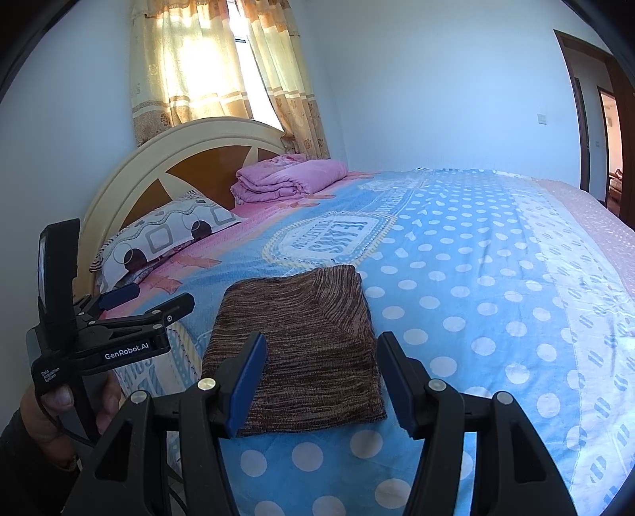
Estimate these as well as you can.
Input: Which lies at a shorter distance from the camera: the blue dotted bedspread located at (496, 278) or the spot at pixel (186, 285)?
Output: The blue dotted bedspread located at (496, 278)
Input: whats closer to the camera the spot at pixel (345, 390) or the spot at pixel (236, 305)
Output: The spot at pixel (345, 390)
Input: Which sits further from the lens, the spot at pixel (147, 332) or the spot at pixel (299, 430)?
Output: The spot at pixel (299, 430)
